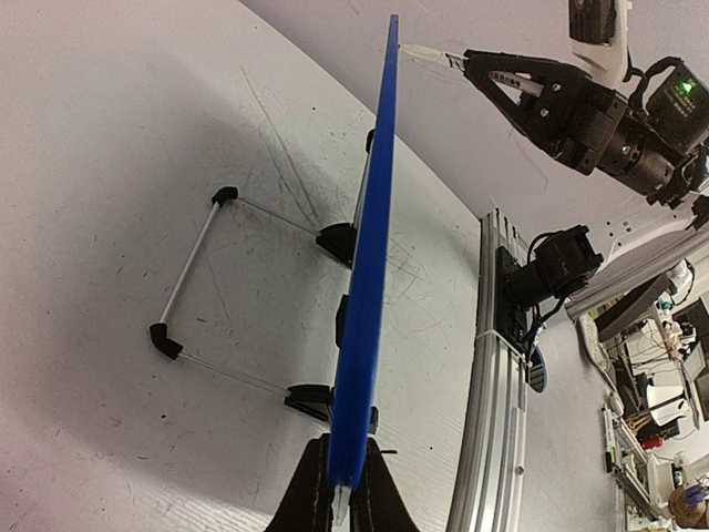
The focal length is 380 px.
Question: Alignment to the blue strip near <358, 355>, two components please: lateral and vertical. (in mm)
Answer: right: 2 mm and up: 48 mm

Question: In this picture, how far from the camera is the blue strip near <358, 355>? (in mm)
Answer: 59 mm

